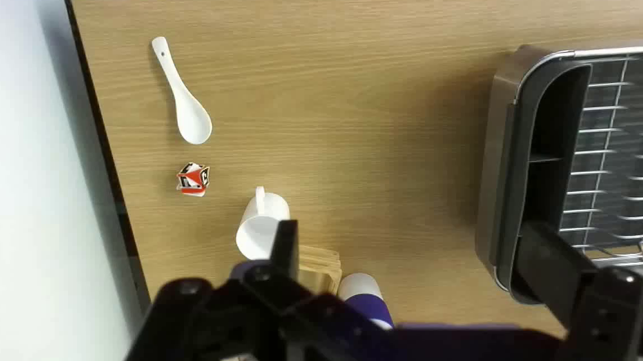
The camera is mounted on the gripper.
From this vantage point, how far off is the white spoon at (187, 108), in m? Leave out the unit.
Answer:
0.550
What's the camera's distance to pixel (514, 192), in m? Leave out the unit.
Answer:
0.477
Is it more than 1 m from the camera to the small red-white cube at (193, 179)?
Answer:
No.
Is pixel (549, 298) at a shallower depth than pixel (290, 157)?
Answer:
Yes.
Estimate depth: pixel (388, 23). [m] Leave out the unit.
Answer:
0.523
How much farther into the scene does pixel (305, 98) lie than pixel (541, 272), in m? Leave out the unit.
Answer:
0.416
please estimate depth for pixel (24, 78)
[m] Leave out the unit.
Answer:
0.543
